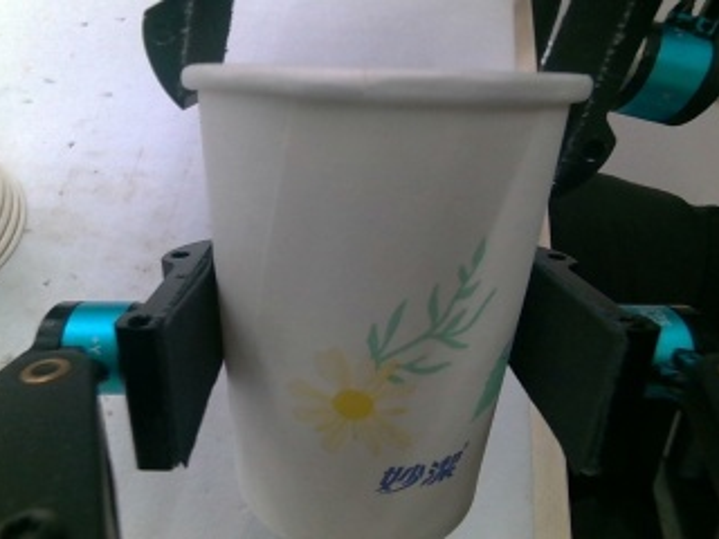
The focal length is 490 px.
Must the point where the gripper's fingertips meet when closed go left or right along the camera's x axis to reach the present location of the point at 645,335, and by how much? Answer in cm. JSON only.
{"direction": "right", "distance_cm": 3.7}

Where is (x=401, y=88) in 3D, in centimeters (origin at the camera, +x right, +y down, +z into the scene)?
(0.4, -1.9, 5.1)

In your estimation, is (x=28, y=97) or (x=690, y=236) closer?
(x=28, y=97)

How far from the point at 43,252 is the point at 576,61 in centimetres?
19.2

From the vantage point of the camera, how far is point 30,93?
22.1 cm

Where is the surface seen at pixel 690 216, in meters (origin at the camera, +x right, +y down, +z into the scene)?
(0.218, -0.035, 0.338)

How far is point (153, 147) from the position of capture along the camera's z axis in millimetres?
210

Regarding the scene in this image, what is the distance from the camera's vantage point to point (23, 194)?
19.5 cm

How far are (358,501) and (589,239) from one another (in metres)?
0.287

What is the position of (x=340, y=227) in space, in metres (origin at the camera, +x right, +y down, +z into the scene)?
(-0.002, -0.005, 0.058)

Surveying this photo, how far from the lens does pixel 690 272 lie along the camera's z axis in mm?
313

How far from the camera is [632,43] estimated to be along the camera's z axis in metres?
0.084

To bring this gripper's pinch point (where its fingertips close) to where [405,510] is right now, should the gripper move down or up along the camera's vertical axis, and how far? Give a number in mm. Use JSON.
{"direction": "down", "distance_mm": 32}

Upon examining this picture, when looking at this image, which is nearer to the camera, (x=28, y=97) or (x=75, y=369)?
(x=75, y=369)

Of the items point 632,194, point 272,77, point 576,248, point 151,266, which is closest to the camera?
point 272,77

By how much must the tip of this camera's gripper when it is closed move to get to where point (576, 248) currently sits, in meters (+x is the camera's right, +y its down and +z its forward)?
(0.135, -0.021, 0.203)

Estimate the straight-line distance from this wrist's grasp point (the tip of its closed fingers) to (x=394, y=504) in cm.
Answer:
4.7

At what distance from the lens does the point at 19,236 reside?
186mm

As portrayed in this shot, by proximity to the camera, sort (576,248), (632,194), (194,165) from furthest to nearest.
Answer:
(632,194), (576,248), (194,165)

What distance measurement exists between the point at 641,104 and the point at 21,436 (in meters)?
0.112

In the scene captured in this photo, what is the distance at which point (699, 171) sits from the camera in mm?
965

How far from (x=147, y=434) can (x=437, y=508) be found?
0.162 ft

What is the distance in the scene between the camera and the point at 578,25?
8.9 cm

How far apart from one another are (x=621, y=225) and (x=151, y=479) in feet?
1.012

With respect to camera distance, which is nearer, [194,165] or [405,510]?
[405,510]

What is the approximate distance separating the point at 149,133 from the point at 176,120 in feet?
0.045

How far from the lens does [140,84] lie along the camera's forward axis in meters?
0.227
